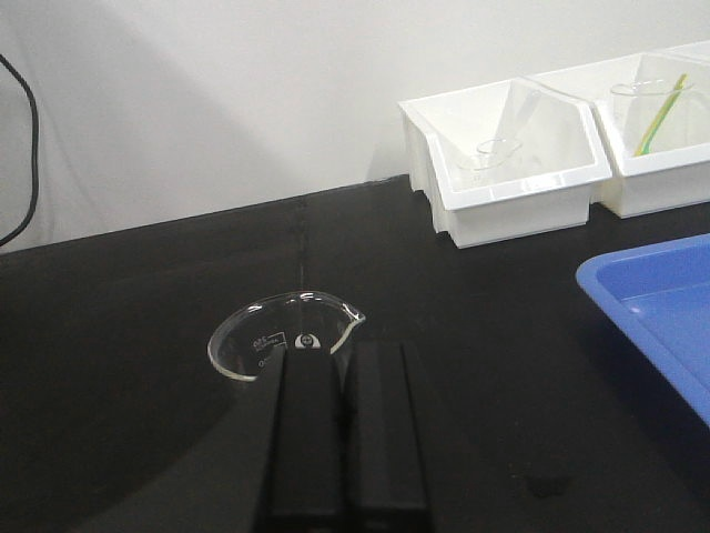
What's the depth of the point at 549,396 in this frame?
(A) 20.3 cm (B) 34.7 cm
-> B
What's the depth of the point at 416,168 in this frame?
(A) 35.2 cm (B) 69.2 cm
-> B
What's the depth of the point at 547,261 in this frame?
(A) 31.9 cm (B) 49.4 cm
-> B
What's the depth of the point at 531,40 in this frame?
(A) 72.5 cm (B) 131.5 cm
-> A
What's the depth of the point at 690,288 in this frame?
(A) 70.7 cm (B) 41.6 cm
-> B
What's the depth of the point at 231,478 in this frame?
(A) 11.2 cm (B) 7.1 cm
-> B
